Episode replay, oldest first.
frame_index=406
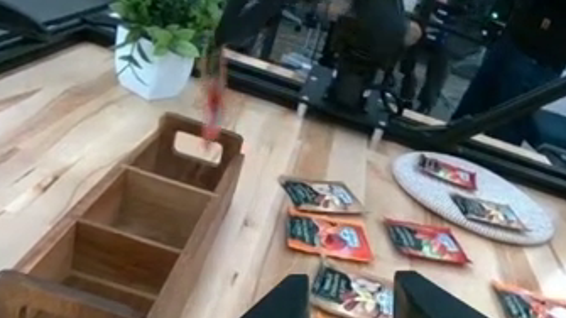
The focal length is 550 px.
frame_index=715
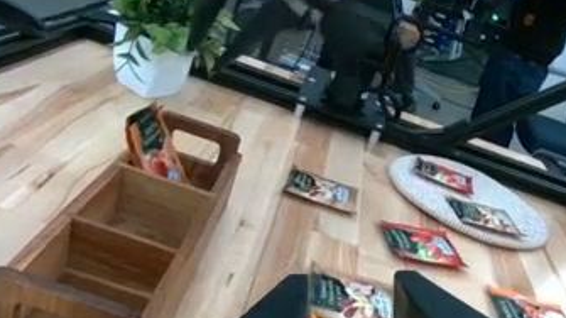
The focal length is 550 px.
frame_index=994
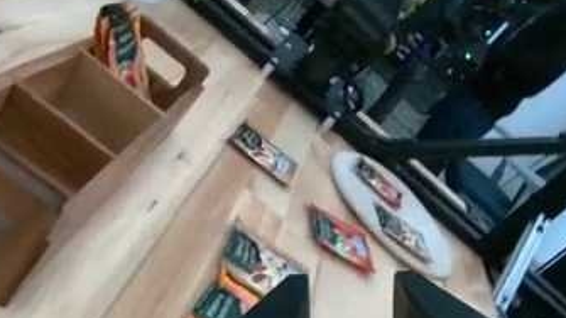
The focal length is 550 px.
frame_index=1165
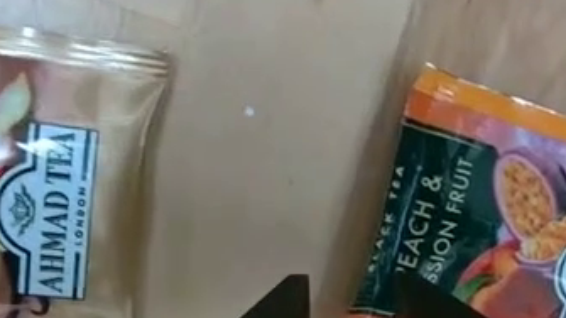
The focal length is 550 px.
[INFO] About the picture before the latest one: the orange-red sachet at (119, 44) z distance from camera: 15.1 inches
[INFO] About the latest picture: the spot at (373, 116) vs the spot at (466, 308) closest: the spot at (466, 308)
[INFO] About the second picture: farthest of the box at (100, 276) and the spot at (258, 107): the spot at (258, 107)
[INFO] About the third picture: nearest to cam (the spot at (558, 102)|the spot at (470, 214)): the spot at (470, 214)
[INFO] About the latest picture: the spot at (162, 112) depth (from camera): 4.3 inches
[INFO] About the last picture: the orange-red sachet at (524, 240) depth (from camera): 4.9 inches
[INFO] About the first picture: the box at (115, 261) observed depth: 13.1 inches
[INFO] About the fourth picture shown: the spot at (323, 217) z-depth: 4.7 inches
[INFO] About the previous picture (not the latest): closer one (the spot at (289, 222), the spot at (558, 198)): the spot at (289, 222)
